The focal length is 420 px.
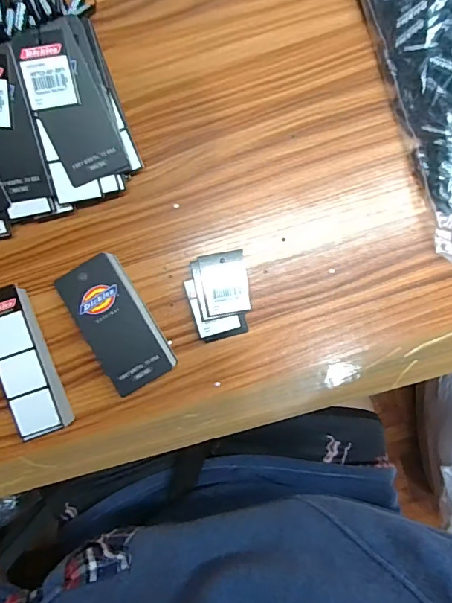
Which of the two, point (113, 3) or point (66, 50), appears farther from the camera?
point (113, 3)

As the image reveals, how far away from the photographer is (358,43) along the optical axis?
341 millimetres

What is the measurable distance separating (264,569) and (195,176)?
284 mm

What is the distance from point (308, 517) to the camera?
268mm

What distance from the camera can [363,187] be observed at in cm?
34.5

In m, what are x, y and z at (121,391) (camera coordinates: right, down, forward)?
(-0.084, 0.072, 0.337)

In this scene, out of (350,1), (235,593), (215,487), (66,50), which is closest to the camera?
(235,593)

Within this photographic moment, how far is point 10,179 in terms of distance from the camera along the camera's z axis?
0.33m

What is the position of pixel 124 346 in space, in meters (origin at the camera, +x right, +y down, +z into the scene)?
(-0.081, 0.036, 0.336)

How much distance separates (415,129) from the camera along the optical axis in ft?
1.10

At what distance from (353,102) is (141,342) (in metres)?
0.26

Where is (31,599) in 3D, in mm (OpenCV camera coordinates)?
(-113, 173, 243)

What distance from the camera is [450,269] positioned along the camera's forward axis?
13.44 inches

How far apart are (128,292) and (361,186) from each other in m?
0.21

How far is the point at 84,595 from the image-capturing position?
0.23 metres

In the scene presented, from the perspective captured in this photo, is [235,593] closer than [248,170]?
Yes

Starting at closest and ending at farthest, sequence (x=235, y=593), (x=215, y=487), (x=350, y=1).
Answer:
(x=235, y=593) → (x=350, y=1) → (x=215, y=487)

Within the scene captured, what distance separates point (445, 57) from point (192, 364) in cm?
30.0

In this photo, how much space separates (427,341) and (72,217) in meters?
0.31

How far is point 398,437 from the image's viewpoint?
4.066 feet

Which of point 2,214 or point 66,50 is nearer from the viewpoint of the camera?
point 66,50

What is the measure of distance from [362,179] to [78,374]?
0.29 m

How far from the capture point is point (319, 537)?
24.9cm
